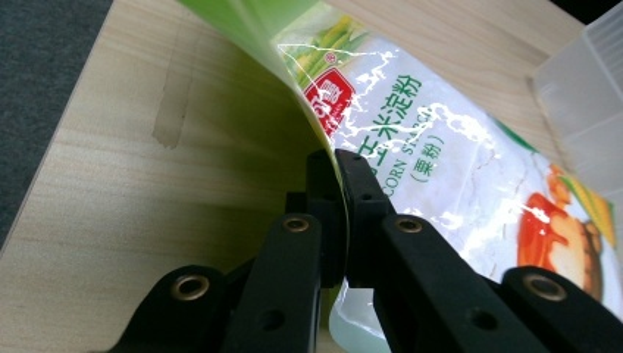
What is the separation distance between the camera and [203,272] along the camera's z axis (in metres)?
0.063

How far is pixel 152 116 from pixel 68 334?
7.5cm

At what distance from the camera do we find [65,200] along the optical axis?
0.098 meters

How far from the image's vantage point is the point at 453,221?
0.363ft

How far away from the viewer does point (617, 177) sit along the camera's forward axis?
22.4 centimetres

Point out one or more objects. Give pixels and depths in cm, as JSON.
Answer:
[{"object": "bag", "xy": [441, 155], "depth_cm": 12.2}]

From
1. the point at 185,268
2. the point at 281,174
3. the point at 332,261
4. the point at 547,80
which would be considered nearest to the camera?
the point at 185,268

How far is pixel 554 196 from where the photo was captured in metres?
0.122

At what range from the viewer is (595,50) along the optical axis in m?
0.243

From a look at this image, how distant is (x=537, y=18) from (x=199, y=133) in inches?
18.25

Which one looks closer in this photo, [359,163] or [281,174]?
[359,163]

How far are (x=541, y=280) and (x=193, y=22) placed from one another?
16.1 centimetres

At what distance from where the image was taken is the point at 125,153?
111 millimetres

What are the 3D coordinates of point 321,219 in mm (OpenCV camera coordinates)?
(2, 11, 84)

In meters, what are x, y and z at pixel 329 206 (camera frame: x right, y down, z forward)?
(0.005, 0.008, 0.083)

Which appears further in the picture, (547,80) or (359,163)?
(547,80)

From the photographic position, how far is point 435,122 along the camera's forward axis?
12.7cm

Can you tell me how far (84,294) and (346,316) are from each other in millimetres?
75
